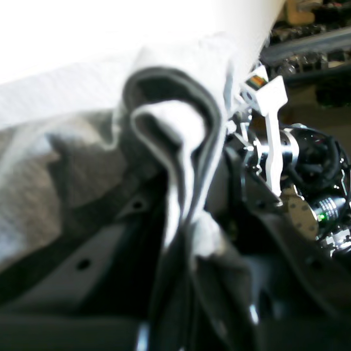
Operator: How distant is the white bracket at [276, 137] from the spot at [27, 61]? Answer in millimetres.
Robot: distance from the spot at [27, 61] to the white bracket at [276, 137] is roughly 202 millimetres
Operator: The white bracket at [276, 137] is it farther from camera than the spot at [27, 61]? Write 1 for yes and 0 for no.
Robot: 1
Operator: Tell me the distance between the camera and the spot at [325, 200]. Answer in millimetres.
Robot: The estimated depth of the spot at [325, 200] from the camera is 293 millimetres.
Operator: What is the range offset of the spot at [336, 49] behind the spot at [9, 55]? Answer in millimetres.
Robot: The extra depth of the spot at [336, 49] over the spot at [9, 55] is 709 millimetres.
